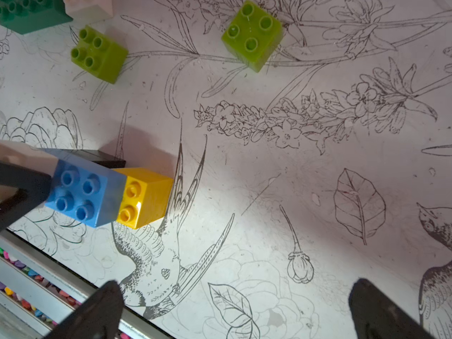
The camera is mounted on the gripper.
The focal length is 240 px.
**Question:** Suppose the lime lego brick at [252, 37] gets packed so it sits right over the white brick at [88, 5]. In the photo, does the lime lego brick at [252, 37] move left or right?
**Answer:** Left

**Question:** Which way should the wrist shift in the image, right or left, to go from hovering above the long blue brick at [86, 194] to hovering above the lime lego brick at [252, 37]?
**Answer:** Right

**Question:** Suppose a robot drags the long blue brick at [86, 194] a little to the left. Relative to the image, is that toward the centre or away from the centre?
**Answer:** Away from the centre

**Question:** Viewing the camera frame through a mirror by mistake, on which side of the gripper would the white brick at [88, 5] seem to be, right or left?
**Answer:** Right

